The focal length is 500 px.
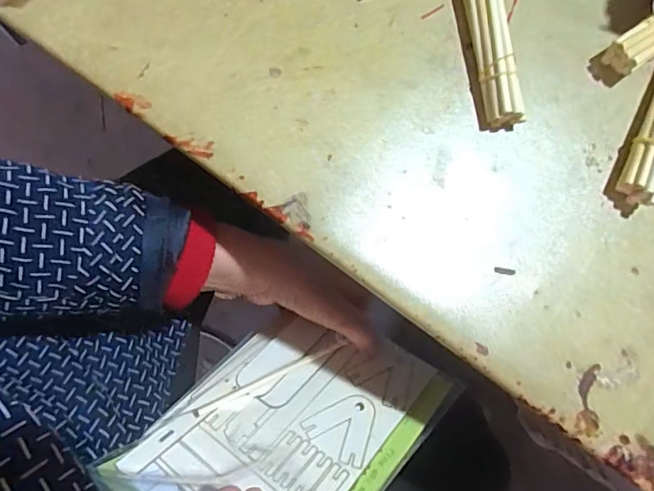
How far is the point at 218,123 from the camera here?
0.271 meters

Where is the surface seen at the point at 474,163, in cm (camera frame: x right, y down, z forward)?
(8.1, -4.6, 28.1)

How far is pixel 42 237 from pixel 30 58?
0.915m

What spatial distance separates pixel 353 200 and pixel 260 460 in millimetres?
180

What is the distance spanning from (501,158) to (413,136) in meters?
0.050

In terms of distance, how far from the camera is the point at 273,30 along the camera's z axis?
0.283 meters

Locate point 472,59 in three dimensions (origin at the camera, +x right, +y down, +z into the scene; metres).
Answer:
(0.084, -0.109, 0.291)

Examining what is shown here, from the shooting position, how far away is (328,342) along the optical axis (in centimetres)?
39.4

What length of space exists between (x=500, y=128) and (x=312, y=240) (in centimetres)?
12.4

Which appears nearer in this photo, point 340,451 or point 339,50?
point 339,50

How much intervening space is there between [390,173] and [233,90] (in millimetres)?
100

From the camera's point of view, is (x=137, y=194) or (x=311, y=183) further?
(x=137, y=194)

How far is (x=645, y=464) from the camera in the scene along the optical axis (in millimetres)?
265

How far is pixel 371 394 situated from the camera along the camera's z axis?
1.208 feet

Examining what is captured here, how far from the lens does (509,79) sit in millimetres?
271

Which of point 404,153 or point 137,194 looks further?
point 137,194

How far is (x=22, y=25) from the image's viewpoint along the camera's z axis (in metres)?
0.268

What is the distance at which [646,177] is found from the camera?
0.270m

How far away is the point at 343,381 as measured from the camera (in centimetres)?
37.6

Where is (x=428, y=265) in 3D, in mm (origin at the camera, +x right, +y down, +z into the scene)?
(54, 10, 272)

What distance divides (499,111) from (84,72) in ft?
0.761
